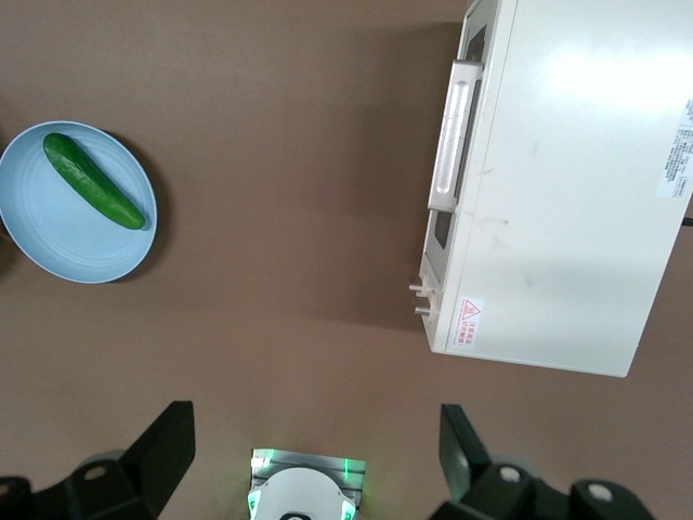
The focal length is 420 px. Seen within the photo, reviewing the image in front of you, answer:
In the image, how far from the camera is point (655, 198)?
1.216ft

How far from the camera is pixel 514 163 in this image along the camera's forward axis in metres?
0.37

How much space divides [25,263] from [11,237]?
43mm

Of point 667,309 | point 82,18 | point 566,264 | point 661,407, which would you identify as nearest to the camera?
point 566,264

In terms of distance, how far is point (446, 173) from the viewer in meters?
0.39

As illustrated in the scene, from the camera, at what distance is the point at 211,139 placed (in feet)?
1.88

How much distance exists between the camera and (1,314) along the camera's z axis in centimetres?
65.8

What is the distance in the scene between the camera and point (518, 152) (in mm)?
365

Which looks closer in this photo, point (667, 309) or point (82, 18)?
point (82, 18)

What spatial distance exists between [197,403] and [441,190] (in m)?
0.55

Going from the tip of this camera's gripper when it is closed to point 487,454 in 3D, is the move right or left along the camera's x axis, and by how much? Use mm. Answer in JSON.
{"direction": "right", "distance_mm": 45}

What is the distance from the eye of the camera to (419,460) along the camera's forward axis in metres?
0.71

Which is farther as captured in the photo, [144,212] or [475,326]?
[144,212]

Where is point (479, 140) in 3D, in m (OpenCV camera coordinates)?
(0.112, -0.106, 0.365)

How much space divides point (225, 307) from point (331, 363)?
188mm

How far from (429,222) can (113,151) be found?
44.3 centimetres

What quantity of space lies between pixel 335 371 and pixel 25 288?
19.69 inches

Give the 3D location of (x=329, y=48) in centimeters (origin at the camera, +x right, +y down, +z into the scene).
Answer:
(-2.8, -27.5, 53.6)

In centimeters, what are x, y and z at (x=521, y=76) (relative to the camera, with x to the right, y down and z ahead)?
(14.3, -15.5, 34.8)

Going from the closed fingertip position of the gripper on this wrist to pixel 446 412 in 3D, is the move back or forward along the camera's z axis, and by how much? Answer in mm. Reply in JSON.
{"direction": "back", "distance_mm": 24}

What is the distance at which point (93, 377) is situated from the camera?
0.69 metres

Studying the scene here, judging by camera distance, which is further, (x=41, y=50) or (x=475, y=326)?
(x=41, y=50)

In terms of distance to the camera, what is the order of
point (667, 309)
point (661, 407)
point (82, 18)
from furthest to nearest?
point (661, 407) → point (667, 309) → point (82, 18)

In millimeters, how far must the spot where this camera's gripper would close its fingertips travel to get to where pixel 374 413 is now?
569

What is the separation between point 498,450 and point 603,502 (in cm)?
69.7

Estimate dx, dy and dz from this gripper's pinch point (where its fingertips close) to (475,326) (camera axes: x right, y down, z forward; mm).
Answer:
(133, 12, 259)

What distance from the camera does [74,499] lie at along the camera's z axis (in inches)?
3.38
